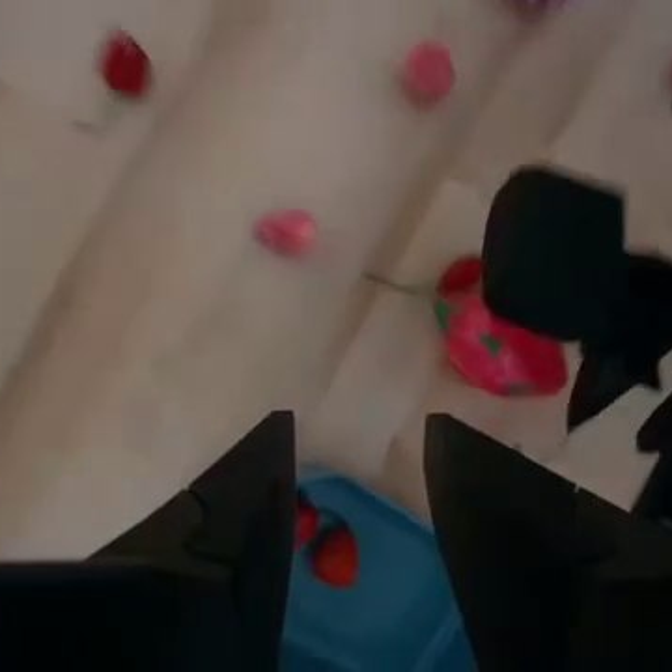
Q1. Can you confirm the small red berry located at <124, 64> lies to the right of the end effector? (Y/N)
A1. N

Q2. What distance lies between the strawberry located at <335, 551> and the tips of the gripper?
A2. approximately 21.0cm

Q3. How far is the small red berry located at <124, 64> in front of your fingers, counting only the gripper's forward direction?
A3. approximately 20.3cm

